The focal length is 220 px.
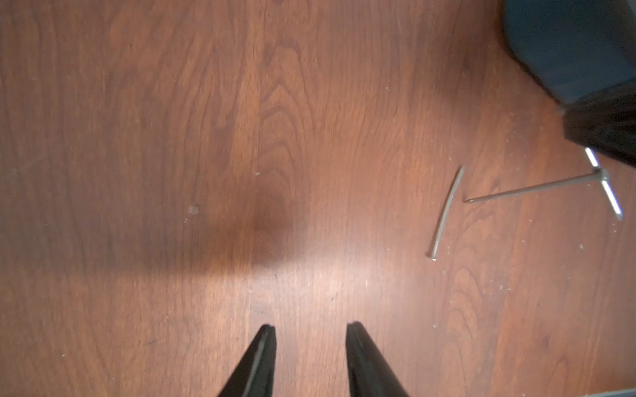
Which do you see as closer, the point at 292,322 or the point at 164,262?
the point at 164,262

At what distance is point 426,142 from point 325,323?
0.146 m

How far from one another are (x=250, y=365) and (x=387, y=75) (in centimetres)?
16.9

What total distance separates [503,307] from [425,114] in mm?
178

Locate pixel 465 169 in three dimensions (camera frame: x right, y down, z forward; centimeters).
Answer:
(11.8, -2.3, 17.5)

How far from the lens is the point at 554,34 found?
0.146 m

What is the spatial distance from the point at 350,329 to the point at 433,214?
120 mm

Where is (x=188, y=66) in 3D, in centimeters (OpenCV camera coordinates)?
(-7.2, -7.1, 12.7)

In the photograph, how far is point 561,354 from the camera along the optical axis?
222mm

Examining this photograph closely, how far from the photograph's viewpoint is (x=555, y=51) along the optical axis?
0.152 meters

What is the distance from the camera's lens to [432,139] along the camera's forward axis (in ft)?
0.544

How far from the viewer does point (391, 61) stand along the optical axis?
0.500 feet

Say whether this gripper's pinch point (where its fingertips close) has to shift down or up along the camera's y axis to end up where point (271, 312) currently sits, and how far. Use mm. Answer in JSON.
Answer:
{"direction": "down", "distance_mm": 23}

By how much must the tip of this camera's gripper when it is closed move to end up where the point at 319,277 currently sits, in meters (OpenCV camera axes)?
(0.003, 0.002, 0.064)

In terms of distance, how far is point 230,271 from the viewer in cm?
14.5

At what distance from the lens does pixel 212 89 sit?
131 millimetres

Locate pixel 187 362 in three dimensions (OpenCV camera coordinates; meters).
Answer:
(-0.084, 0.100, 0.146)

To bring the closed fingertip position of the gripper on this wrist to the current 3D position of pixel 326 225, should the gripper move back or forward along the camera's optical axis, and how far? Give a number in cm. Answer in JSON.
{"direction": "forward", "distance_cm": 6.0}

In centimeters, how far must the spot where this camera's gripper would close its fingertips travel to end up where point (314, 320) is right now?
7.4

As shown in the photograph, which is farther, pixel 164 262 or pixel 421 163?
pixel 421 163

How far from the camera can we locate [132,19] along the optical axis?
119 mm

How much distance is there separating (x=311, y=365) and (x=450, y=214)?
15.2cm

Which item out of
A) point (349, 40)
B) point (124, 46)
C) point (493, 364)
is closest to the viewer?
point (124, 46)

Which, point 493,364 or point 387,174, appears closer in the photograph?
point 387,174

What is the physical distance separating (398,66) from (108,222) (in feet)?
0.668

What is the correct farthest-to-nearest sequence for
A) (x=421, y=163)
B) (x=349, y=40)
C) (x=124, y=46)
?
(x=421, y=163) → (x=349, y=40) → (x=124, y=46)

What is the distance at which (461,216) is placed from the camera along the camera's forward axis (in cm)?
17.9
